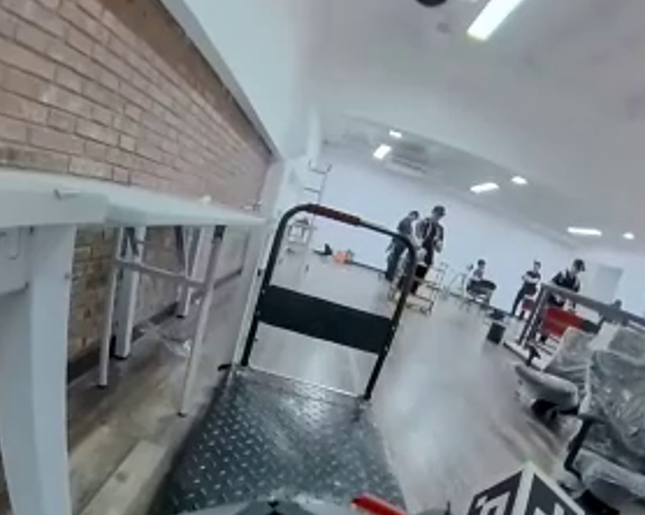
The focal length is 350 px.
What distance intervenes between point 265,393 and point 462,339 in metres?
3.472

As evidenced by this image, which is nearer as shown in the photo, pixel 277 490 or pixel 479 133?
pixel 277 490

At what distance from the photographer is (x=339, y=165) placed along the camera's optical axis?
5.228m

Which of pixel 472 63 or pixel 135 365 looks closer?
pixel 135 365

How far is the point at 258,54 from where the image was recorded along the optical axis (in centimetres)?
205.5

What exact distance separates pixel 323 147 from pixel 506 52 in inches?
105.26

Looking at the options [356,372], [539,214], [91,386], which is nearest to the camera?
[91,386]

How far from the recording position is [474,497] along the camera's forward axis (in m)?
0.227

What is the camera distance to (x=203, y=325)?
42.57 inches

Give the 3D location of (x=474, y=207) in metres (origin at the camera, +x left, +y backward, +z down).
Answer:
(-2.171, -5.073, -0.756)

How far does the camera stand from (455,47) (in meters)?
3.937

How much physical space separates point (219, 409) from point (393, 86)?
405.4cm

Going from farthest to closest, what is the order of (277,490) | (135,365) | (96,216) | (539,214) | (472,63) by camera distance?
(539,214), (472,63), (135,365), (277,490), (96,216)

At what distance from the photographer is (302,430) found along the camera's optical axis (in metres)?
0.983

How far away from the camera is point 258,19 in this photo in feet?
6.066

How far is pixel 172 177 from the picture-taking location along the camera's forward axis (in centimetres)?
167.4

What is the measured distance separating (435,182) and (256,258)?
172.07 inches

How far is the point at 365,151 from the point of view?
5171 mm

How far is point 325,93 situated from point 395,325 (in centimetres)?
353.3

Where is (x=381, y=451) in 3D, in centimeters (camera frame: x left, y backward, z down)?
(-20.3, -99.8, 59.7)

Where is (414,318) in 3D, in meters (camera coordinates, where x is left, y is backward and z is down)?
(-1.164, -4.395, 0.746)

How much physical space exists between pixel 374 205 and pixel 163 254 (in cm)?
387.6

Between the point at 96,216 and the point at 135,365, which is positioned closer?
the point at 96,216
